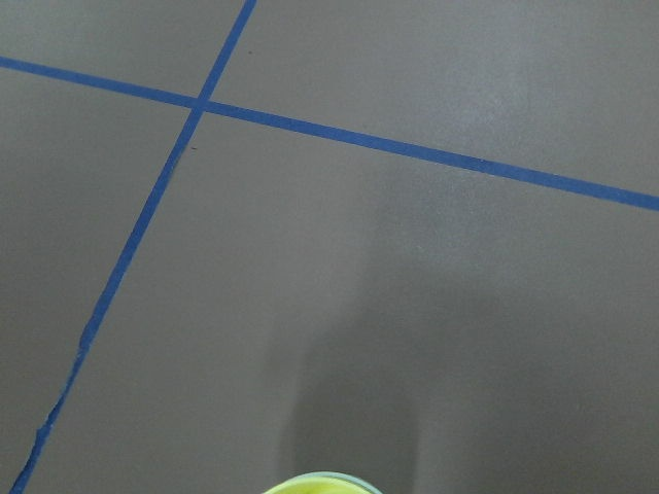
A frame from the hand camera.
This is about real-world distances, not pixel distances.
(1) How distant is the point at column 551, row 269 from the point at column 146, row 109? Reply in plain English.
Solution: About 33 centimeters apart.
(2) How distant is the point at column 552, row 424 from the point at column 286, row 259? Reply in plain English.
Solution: About 19 centimeters apart.
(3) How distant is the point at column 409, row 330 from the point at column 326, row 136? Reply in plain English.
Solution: About 16 centimeters apart.
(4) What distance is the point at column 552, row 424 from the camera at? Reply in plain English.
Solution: Looks like 27 centimeters.
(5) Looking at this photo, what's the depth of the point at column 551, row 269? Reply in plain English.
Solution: Close to 30 centimeters.
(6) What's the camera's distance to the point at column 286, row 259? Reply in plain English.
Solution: Somewhere near 33 centimeters.
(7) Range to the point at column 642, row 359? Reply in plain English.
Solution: It's about 28 centimeters away.
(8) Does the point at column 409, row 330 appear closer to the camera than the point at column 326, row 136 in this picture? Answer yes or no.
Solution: yes
